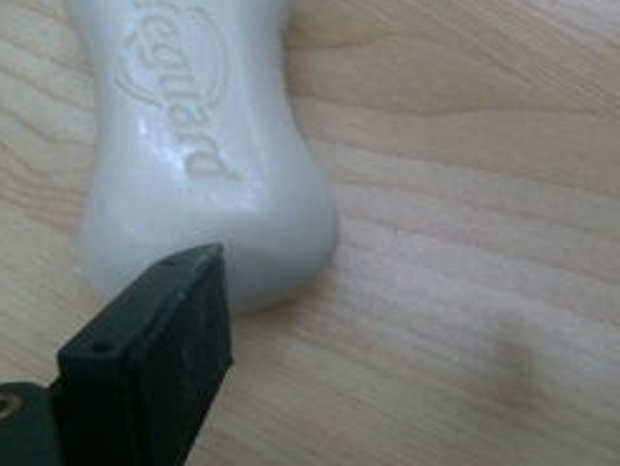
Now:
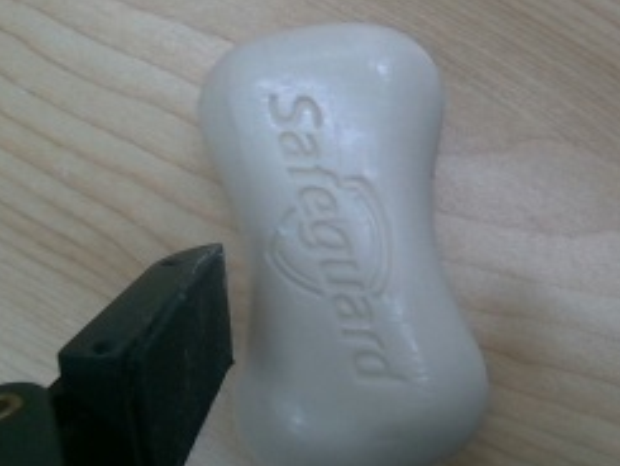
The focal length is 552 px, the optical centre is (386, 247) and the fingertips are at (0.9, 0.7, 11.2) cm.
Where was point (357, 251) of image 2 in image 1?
[194, 69]
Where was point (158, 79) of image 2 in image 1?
out of view
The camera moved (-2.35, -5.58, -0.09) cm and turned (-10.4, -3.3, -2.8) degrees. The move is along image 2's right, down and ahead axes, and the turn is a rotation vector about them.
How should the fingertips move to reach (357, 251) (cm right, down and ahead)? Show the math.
Match in image 1: (194, 69)
Lens distortion: small
Corrected for the turn = (194, 69) rotated by (10.4, 3.3, 2.8) degrees = (227, -55)
Parallax in y = -55 − 251 = -306 px
Pixels from centre = -55 − 247 = -302 px
Depth = (focal length × move down − pixels from centre × move ahead) ÷ parallax = (552 × (-5.58) − (-302) × (-0.09)) ÷ (-306) = (-3080.16 − 27.18) ÷ (-306) = -3107.34 ÷ (-306) = 10.2 cm
Right of the camera = (x − centre x) × depth ÷ focal length = (357 − 386) × 10.2 ÷ 552 = -0.5 cm
Down from the camera = (y − centre y) × depth ÷ focal length = (251 − 247) × 10.2 ÷ 552 = 0.1 cm
From the fingertips = (right, down, depth) − fingertips = (-0.5, 0.1, 10.2) − (0.9, 0.7, 11.2) = (-1.4, -0.6, -1.0) cm
Is that point where the fingertips would close? yes
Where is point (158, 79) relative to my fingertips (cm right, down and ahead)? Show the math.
Match in image 1: out of view, so can't triangulate
Depth ≈ 13.4 cm
Right of the camera = (x − centre x) × depth ÷ focal length = (158 − 386) × 13.4 ÷ 552 = -5.5 cm
Down from the camera = (y − centre y) × depth ÷ focal length = (79 − 247) × 13.4 ÷ 552 = -4.1 cm
From the fingertips = (right, down, depth) − fingertips = (-5.5, -4.1, 13.4) − (0.9, 0.7, 11.2) = (-6.4, -4.8, 2.2) cm
Is that point where the fingertips would close? no
